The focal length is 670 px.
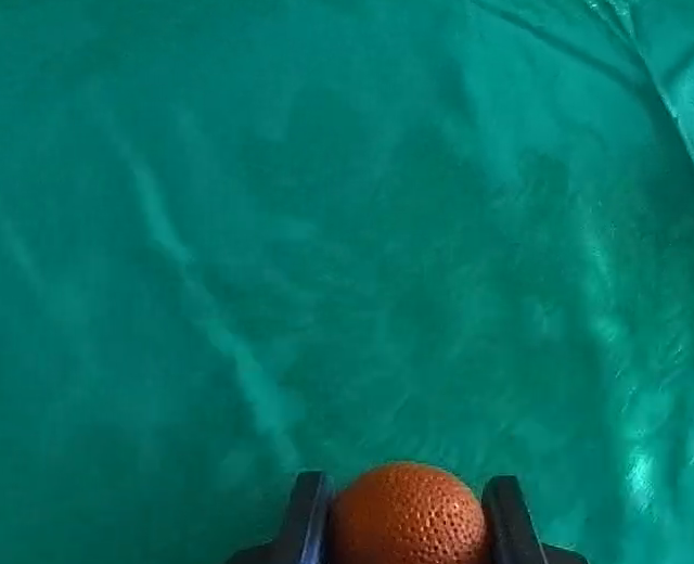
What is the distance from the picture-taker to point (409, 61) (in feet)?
0.620

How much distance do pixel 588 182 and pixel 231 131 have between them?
0.097 meters

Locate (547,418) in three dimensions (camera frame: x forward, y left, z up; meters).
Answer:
(0.141, -0.044, -0.030)

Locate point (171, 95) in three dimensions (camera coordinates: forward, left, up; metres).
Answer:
(0.173, 0.048, 0.050)

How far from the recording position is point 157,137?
0.165 meters

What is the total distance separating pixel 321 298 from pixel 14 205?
8.0 centimetres

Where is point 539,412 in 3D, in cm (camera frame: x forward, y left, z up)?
(14.1, -4.2, -2.9)

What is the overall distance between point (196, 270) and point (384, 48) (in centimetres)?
9.0

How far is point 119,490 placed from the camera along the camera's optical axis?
0.124m

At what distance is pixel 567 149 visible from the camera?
0.592 feet

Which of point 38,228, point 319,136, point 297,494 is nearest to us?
point 297,494

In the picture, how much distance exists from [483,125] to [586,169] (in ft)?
0.103

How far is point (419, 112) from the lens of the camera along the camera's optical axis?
0.179m

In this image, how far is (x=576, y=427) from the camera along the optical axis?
0.141m

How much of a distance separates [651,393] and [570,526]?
0.131 feet

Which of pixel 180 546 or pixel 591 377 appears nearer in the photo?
pixel 180 546

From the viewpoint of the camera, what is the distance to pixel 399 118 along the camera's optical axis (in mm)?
177

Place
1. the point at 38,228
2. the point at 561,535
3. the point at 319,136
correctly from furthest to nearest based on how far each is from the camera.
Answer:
the point at 319,136 → the point at 38,228 → the point at 561,535

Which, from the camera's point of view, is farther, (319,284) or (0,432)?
(319,284)

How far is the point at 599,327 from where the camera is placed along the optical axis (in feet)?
0.505

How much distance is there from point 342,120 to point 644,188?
0.287ft

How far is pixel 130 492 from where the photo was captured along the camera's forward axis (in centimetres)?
12.4

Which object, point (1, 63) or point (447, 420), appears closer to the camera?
point (447, 420)
